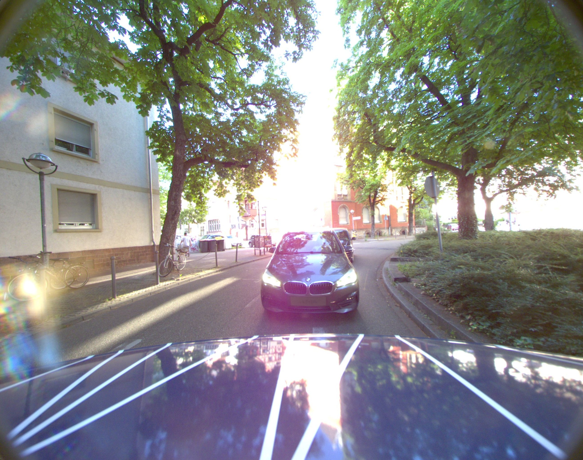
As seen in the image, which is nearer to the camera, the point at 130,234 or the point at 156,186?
the point at 130,234

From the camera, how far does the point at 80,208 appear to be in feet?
27.7

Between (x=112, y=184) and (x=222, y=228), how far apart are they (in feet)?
115

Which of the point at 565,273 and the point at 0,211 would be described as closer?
the point at 565,273

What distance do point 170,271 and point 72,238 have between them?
14.9ft

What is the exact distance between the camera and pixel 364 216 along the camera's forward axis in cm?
3002

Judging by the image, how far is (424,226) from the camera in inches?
1270

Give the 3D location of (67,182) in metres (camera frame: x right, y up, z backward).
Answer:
(-8.73, 1.93, -7.95)

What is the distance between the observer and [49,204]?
24.4ft

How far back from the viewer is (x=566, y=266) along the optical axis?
290 centimetres

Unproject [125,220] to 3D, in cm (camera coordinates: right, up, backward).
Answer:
(-807, 59, -989)

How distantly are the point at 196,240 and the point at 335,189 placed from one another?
17.8 metres

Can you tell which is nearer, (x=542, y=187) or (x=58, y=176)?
(x=58, y=176)

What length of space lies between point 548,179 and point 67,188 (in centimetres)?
2624

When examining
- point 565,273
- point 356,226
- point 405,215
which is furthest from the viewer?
point 405,215

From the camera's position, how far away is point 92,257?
855 cm

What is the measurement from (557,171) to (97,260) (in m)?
26.8

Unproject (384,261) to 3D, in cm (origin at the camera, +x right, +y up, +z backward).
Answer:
(444, -142, -988)

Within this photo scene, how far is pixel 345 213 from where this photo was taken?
92.2ft

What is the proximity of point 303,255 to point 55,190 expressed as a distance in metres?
9.60

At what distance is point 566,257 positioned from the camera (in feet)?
11.6

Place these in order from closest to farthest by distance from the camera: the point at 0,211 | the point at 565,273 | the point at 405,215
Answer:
the point at 565,273 → the point at 0,211 → the point at 405,215

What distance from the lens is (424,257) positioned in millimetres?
8254
